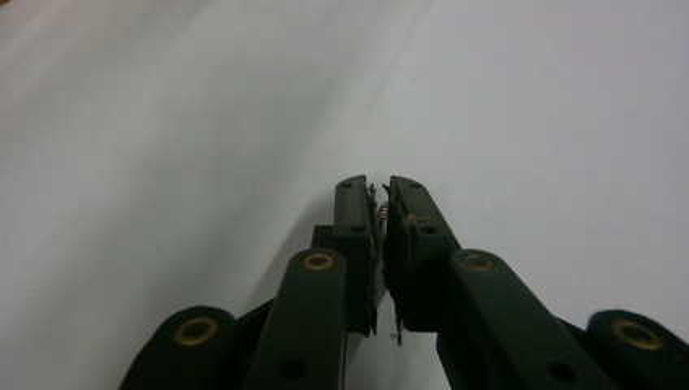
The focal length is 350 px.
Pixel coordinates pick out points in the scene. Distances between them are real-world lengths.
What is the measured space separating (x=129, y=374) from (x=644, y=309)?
0.144 metres

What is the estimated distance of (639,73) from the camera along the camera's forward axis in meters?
0.144

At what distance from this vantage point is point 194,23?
0.131 m

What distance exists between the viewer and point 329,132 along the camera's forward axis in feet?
0.400

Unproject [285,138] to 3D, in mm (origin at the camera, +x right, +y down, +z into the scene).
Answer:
(-20, -19, 120)

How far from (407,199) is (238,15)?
10.1 centimetres

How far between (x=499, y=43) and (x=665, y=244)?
9.5 cm

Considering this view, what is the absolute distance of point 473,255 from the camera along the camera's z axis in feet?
0.235

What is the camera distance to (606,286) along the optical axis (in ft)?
0.377

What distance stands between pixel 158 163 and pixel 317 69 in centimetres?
6.4

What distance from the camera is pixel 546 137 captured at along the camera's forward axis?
0.427ft

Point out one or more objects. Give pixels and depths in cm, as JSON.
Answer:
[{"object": "small threaded screw", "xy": [379, 215], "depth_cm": 9.6}]

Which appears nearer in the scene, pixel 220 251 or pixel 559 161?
pixel 220 251

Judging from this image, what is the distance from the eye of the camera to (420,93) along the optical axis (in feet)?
0.428

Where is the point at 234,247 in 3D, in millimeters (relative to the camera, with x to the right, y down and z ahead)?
(-33, 16, 107)

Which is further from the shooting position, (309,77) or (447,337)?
(309,77)

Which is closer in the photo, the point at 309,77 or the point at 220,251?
the point at 220,251

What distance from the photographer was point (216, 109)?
12.1cm
